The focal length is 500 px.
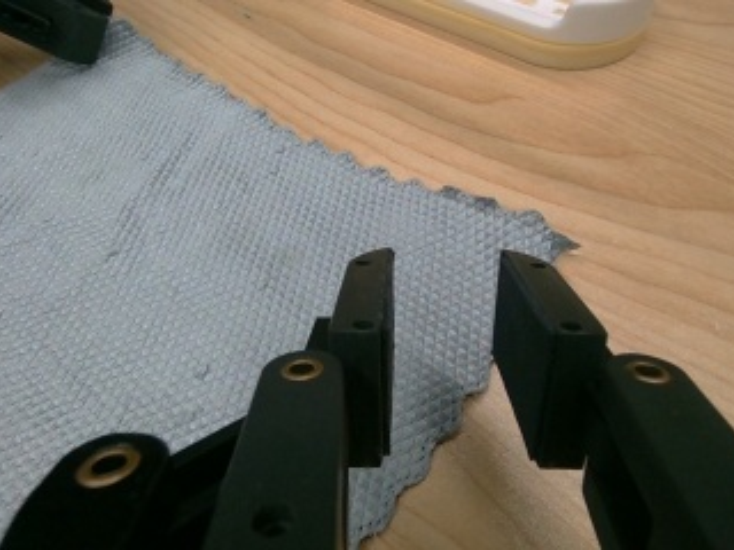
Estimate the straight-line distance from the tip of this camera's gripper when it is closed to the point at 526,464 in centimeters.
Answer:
4.4

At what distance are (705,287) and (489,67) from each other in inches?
4.76

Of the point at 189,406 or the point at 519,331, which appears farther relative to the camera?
the point at 189,406

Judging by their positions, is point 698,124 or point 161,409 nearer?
point 161,409

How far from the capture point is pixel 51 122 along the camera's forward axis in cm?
20.9

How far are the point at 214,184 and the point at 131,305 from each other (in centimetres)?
5.1

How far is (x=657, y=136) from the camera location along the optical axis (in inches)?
6.66

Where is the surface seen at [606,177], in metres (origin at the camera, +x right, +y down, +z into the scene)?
(0.080, -0.033, 0.161)

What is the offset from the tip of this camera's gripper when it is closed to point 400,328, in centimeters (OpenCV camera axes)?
(-0.8, 0.8, 2.7)

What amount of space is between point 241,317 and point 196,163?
71 mm

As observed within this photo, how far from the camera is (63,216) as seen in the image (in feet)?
0.587

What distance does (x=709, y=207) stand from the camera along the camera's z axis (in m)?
0.149

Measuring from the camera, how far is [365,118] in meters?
0.192

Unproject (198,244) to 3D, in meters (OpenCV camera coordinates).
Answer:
(-0.054, -0.010, 0.166)

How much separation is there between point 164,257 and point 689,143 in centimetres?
18.2

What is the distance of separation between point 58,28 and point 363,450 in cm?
22.5

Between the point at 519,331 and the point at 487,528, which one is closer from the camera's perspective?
the point at 519,331

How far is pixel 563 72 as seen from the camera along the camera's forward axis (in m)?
0.195

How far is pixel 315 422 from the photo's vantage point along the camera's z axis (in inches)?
2.42

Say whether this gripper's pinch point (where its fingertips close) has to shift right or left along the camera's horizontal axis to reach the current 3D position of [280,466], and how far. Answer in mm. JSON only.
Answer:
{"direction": "left", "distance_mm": 27}

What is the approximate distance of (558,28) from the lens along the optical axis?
18.4 centimetres

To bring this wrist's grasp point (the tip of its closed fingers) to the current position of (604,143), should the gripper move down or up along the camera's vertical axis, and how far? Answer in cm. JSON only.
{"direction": "up", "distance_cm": 5.3}

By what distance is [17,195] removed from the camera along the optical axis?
186 millimetres

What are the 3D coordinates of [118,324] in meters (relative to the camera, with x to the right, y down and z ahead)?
(-0.073, 0.014, 0.152)

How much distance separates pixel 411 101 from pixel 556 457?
0.503 feet

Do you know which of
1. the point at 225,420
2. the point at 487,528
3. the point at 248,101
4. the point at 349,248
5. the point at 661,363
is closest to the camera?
the point at 661,363

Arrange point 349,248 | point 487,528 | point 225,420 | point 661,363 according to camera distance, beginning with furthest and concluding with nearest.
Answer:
point 349,248
point 225,420
point 487,528
point 661,363
